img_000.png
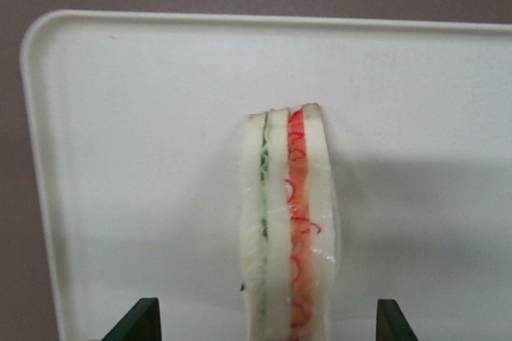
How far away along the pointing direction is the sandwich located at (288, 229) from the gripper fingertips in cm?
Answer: 3 centimeters
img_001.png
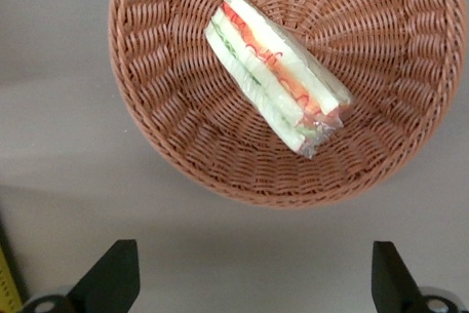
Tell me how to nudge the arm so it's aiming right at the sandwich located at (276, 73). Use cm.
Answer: right 0 centimeters, up 6 centimeters
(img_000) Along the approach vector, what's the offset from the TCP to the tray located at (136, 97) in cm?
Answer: 10 centimeters
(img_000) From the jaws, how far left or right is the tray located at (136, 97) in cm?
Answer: left 10 centimeters
